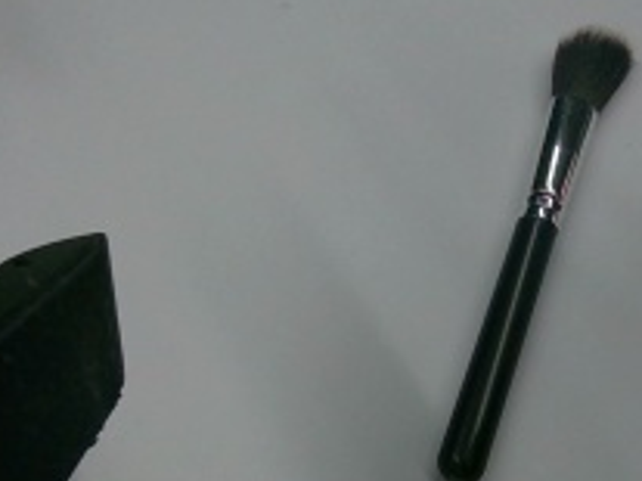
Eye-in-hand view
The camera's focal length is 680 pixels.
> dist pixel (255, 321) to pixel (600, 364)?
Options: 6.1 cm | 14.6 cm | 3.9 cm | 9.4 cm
9.4 cm
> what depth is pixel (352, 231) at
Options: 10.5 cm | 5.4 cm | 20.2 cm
20.2 cm
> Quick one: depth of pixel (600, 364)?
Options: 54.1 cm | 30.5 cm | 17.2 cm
17.2 cm
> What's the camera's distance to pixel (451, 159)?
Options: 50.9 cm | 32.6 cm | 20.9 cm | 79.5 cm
20.9 cm
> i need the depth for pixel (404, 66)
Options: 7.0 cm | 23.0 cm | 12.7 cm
23.0 cm
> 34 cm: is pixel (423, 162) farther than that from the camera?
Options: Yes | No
No
